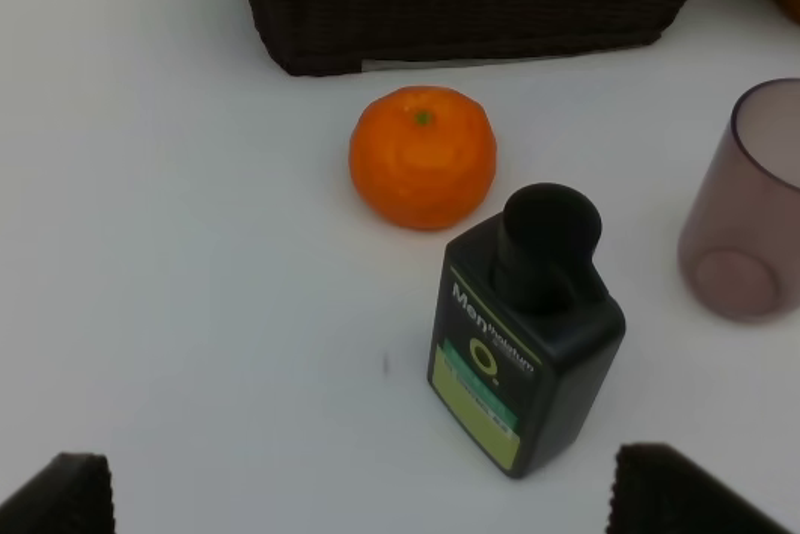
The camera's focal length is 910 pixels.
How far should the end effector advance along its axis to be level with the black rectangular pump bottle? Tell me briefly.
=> Approximately 7.0 inches.
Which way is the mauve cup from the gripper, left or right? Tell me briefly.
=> I'd say right.
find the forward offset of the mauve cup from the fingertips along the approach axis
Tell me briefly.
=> Around 10.2 inches forward.
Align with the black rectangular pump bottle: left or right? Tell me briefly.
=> Easy: right.
